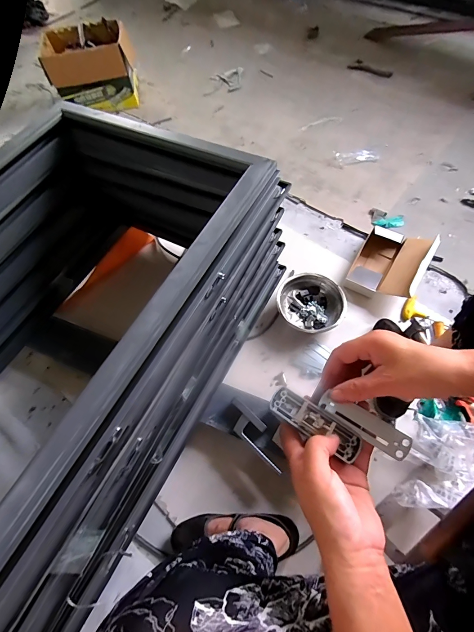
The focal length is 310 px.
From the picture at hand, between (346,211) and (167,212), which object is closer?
(167,212)

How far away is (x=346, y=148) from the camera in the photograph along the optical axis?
4.103ft

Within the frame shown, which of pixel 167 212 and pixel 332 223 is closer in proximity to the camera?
pixel 167 212

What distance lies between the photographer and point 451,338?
22.32 inches

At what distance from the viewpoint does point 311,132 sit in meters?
1.289

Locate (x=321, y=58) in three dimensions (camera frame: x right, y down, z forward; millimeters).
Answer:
(486, -1477, 1802)

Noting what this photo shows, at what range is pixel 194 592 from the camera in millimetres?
268

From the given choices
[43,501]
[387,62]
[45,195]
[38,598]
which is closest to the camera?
[43,501]

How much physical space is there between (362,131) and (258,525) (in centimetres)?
143.8

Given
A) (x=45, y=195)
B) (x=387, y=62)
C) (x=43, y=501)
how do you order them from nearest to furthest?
(x=43, y=501) → (x=45, y=195) → (x=387, y=62)

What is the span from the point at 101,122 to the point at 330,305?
2.302 feet

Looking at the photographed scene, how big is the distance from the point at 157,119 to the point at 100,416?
1.428 m

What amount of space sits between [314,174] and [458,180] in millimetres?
518

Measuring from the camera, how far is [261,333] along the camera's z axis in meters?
0.898

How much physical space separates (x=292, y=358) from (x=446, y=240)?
0.642 meters

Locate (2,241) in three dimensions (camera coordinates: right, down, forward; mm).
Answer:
(-530, -167, 715)

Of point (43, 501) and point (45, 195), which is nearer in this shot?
point (43, 501)

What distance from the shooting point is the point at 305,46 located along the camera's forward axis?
1.857 meters

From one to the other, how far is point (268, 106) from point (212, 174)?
3.220ft

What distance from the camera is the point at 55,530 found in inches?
14.18

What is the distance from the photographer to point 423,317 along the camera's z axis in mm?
848

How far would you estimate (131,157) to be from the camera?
70.8 centimetres

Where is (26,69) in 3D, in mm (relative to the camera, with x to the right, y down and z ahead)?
(-1169, -1370, 1766)
